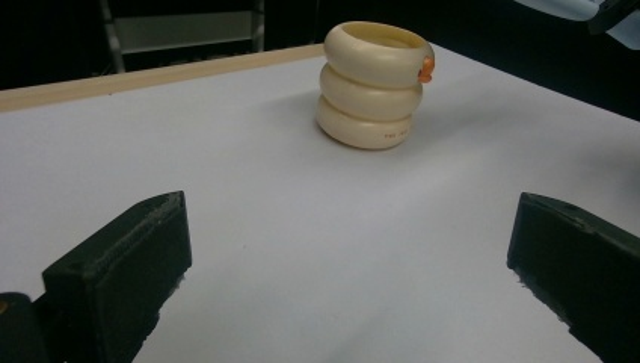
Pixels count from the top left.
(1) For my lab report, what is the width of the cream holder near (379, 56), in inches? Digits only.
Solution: 3.8
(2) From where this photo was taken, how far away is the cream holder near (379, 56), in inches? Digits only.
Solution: 10.7
